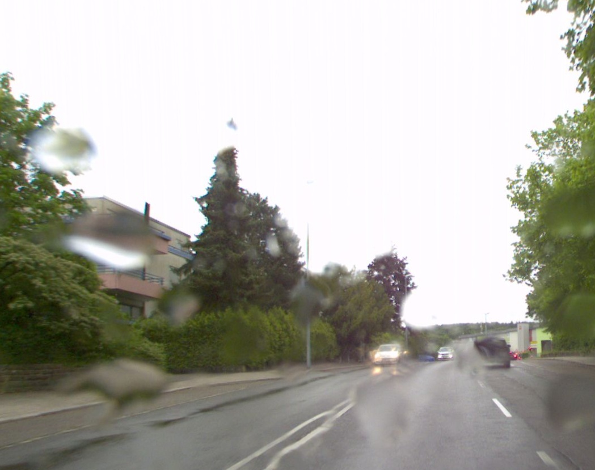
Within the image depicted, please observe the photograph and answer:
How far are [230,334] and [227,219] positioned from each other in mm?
7100

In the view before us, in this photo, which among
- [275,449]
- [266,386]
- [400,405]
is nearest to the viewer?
[275,449]

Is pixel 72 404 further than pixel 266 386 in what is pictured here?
No

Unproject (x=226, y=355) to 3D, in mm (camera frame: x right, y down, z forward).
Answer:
(-3118, 5610, 26746)

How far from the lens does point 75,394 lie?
15.0m

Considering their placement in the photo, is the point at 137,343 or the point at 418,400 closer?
the point at 418,400

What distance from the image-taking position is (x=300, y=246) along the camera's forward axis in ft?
150

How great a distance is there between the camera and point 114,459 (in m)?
7.35

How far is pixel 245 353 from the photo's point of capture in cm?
2671

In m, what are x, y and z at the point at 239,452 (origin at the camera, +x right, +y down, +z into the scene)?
(-0.72, 2.76, 7.12)

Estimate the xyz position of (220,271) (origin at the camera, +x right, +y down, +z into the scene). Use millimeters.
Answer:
(-3587, 1972, 29791)

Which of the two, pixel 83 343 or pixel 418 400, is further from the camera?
pixel 83 343

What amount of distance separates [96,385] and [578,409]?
46.0ft

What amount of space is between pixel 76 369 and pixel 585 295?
29325mm

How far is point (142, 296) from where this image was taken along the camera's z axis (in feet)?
115

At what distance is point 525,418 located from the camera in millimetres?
8465

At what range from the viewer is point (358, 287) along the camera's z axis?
4570cm

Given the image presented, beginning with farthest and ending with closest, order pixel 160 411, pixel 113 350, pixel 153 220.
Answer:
pixel 153 220 > pixel 113 350 > pixel 160 411

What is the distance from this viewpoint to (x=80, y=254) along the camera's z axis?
19.9 m

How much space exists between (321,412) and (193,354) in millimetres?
17756

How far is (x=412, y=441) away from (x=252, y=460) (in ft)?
7.07

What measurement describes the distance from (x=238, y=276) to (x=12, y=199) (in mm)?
11639

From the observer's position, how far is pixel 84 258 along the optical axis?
1980 centimetres
